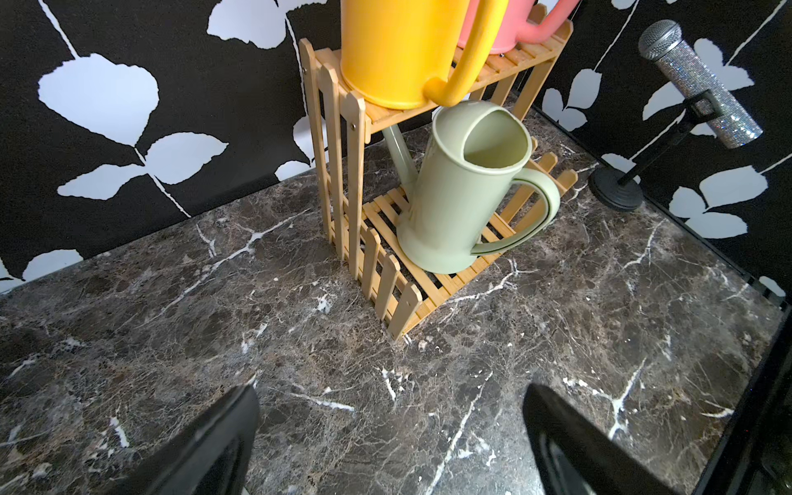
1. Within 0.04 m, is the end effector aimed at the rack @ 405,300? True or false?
False.
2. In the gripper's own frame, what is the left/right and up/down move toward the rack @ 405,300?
0.018 m to the right, 0.099 m down.
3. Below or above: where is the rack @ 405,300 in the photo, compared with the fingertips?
Above.
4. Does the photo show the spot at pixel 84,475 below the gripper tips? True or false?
True.
